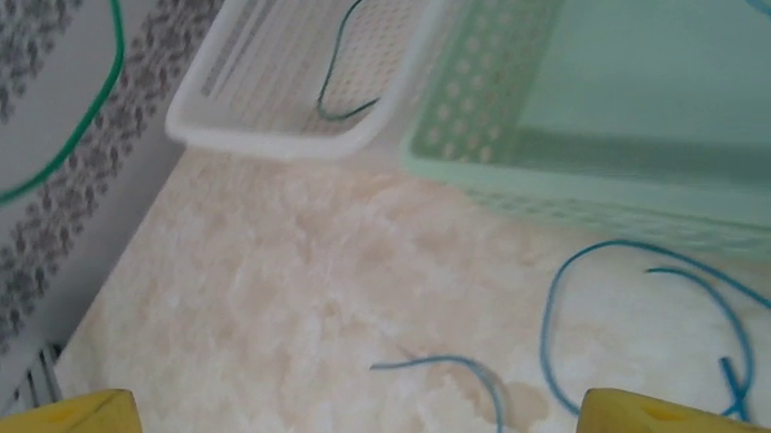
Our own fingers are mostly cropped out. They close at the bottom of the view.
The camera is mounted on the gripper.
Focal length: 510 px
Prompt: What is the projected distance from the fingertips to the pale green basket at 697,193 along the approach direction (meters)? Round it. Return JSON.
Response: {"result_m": 0.08}

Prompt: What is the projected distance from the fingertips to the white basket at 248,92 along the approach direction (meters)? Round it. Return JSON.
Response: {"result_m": 0.40}

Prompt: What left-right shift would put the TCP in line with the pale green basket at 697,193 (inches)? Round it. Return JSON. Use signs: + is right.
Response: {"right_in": 4}

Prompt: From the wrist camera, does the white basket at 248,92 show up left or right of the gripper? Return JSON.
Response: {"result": "left"}

